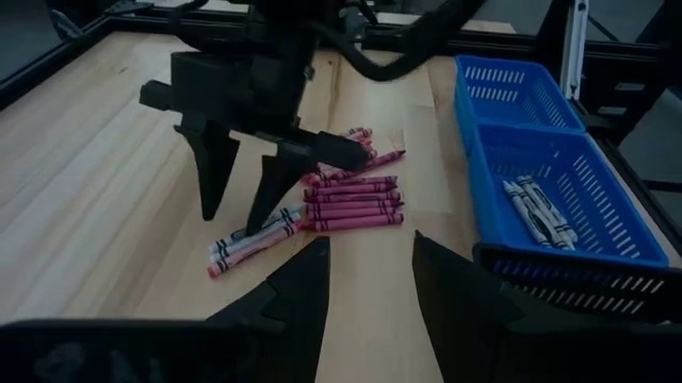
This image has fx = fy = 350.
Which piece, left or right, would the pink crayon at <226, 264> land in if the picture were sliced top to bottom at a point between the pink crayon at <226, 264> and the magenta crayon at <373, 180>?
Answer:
left
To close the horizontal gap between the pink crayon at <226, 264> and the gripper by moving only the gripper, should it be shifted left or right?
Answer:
left
